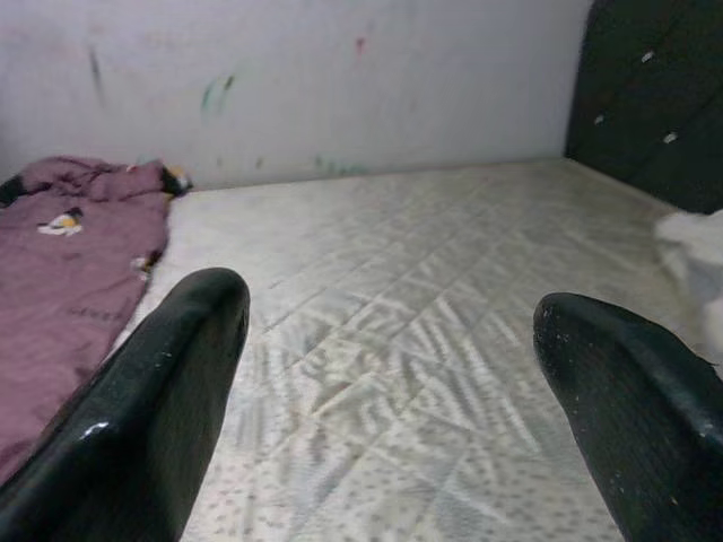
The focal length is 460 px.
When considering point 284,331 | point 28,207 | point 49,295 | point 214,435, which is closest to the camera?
point 214,435

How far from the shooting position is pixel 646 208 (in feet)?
3.785

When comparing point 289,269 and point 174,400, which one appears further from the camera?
point 289,269

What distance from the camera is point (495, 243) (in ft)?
3.306

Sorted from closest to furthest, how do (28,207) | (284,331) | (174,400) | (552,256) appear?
(174,400) → (284,331) → (552,256) → (28,207)

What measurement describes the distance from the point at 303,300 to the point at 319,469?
0.355m

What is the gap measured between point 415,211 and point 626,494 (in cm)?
112.0

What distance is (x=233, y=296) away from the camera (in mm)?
94

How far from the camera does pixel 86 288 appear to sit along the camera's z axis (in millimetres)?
846

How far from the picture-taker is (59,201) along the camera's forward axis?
1140 millimetres

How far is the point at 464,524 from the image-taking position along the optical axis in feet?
1.517

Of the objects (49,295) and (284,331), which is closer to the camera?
(284,331)

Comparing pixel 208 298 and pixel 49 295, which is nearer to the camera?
pixel 208 298

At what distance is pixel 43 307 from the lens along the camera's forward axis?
79.2 centimetres

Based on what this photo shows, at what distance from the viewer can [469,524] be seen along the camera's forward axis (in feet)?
1.516

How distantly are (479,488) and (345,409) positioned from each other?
192 mm

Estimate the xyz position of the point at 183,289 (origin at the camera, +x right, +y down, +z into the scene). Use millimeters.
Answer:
(-34, 4, 87)

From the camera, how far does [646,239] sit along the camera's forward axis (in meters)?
1.005

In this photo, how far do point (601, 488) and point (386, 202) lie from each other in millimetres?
1173

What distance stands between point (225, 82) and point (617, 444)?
1370 millimetres

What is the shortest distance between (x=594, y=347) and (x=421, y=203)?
1159mm

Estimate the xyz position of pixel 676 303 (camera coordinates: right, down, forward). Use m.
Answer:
(0.546, 0.056, 0.798)

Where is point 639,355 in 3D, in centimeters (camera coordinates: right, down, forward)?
(4.2, 1.3, 6.9)
